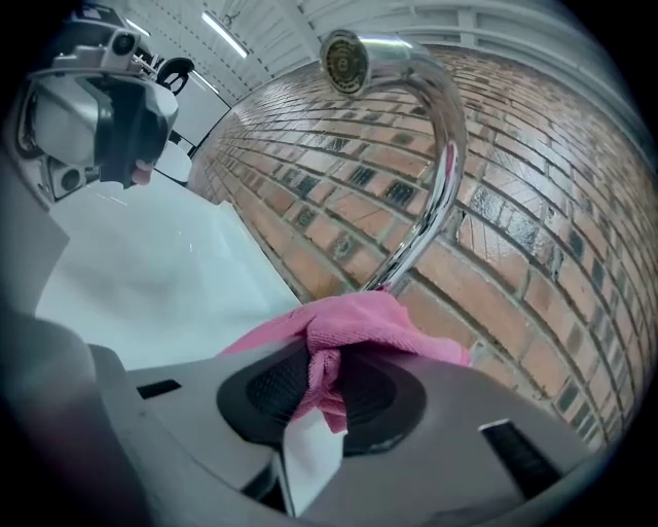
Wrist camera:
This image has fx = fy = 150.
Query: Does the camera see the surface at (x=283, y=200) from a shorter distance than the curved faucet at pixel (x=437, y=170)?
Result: No
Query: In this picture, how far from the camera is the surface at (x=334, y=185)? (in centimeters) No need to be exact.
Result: Looks like 28 cm.
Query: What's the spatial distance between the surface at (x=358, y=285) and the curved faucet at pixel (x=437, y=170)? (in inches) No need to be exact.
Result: I'd say 6 in.
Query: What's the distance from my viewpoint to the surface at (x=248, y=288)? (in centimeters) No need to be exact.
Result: Roughly 24 cm.
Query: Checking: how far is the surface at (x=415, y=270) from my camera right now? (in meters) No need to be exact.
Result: I'd say 0.18 m.
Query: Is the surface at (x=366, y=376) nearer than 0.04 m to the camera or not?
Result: No
